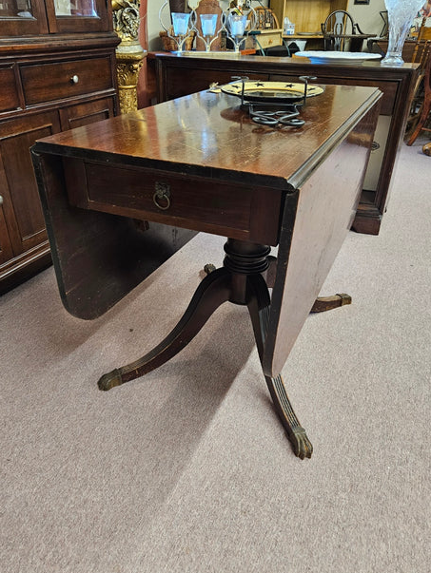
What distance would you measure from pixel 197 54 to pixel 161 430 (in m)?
2.02

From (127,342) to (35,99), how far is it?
946mm

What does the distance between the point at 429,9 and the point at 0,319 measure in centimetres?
588

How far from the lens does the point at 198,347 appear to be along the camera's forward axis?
1468 mm

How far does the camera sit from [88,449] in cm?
111

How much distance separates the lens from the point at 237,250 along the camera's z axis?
1.21 m

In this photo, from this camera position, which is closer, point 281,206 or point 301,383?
point 281,206

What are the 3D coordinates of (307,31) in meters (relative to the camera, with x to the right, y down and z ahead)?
(1.12, -3.10, 5.07)

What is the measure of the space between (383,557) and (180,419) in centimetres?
57

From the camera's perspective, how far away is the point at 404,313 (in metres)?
1.67

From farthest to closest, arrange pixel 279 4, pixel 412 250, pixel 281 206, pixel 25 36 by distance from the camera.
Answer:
1. pixel 279 4
2. pixel 412 250
3. pixel 25 36
4. pixel 281 206

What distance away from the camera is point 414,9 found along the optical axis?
1919mm

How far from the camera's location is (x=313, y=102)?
50.2 inches

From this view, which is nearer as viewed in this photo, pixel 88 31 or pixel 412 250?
pixel 88 31

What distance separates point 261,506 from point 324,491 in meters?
0.16

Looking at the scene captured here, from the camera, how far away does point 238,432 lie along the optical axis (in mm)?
1170

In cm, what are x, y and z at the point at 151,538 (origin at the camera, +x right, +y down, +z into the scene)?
(-14, 54, 93)

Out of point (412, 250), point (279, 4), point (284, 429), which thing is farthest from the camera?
point (279, 4)

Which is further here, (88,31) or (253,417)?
(88,31)

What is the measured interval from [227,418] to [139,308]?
2.01 ft

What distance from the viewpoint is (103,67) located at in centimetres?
181

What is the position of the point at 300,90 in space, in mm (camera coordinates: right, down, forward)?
(260, -603, 1286)

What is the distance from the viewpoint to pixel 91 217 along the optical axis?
106 centimetres
